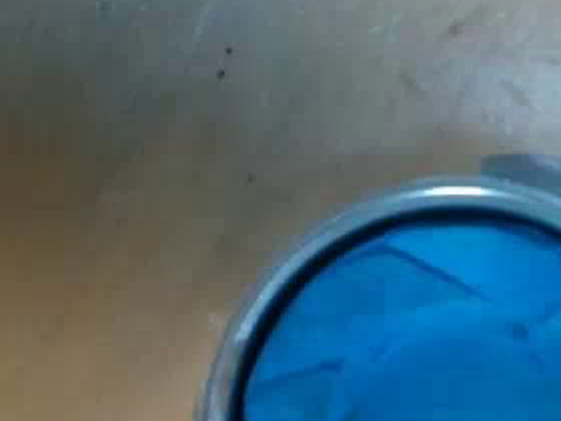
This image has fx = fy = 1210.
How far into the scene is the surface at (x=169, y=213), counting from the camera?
approx. 17.5 cm

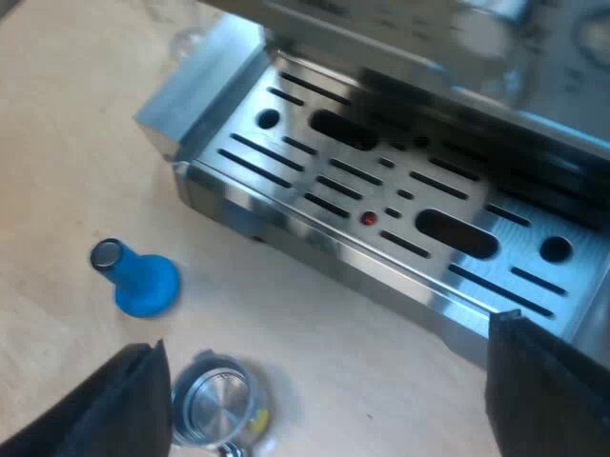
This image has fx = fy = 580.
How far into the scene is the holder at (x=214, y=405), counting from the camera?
approx. 38.7 cm

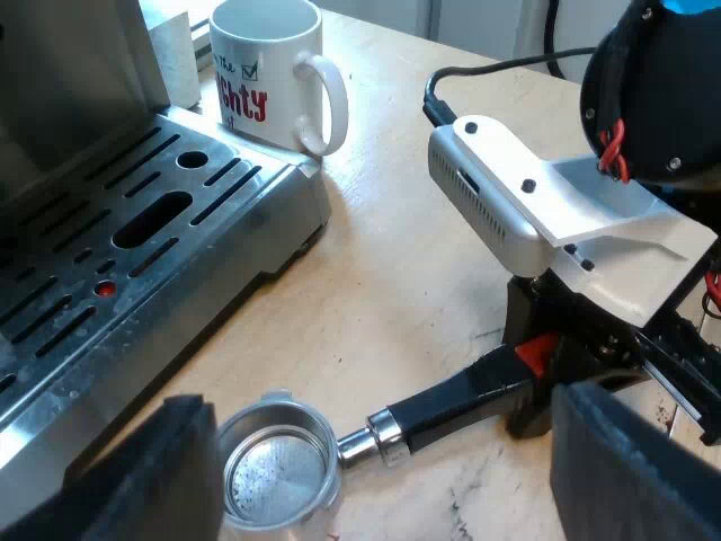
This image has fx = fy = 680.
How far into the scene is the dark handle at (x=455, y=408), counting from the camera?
approx. 31.7 cm

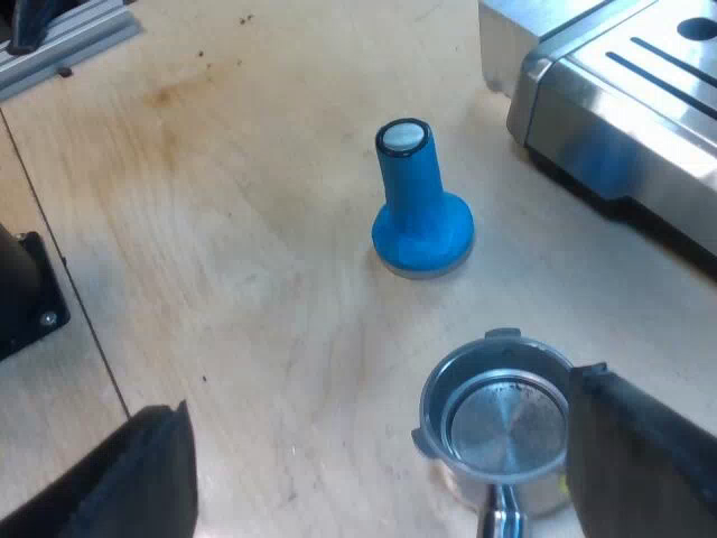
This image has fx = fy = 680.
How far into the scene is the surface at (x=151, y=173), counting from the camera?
approx. 42.1 cm

